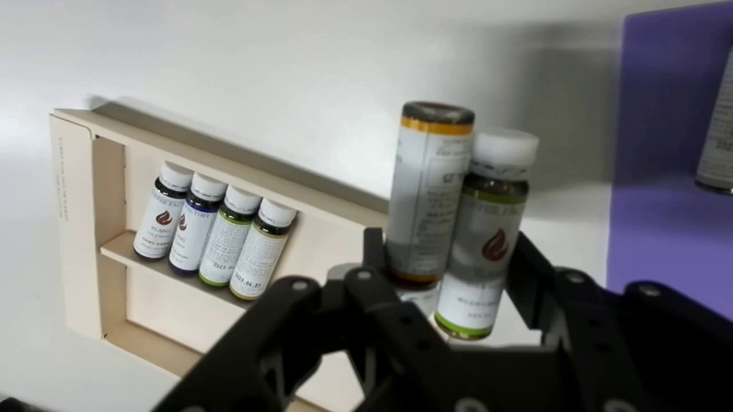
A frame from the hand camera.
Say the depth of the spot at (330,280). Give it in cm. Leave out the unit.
13.0
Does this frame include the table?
Yep
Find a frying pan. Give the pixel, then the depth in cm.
Not in this picture
